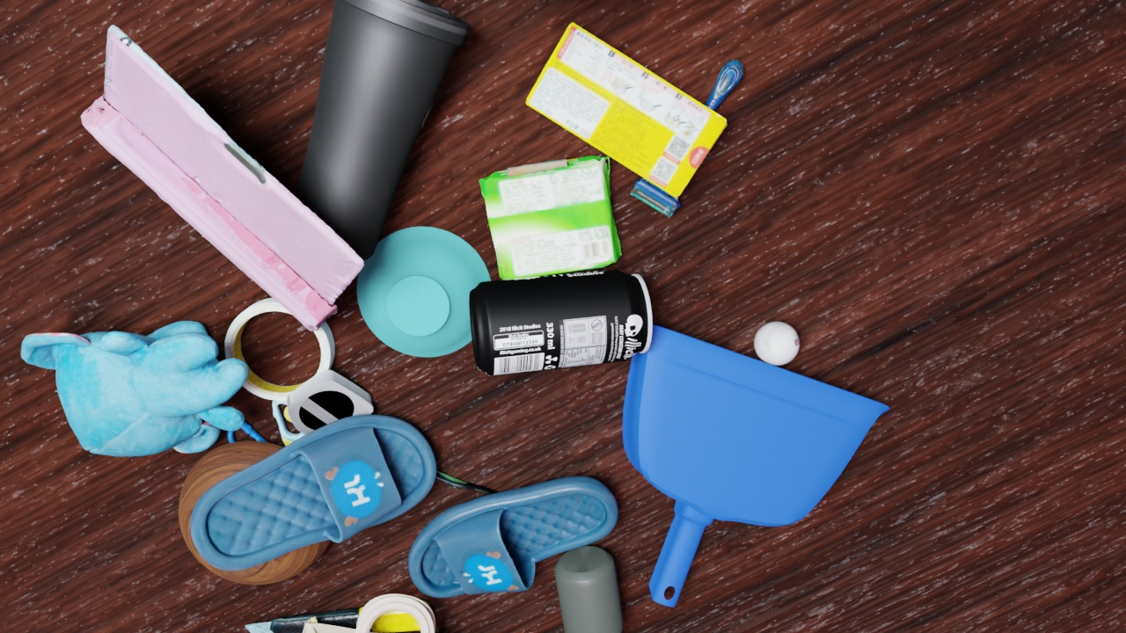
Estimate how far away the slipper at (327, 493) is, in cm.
70.6
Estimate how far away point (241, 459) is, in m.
0.71
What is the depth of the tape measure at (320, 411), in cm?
73.6
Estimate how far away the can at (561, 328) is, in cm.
69.1
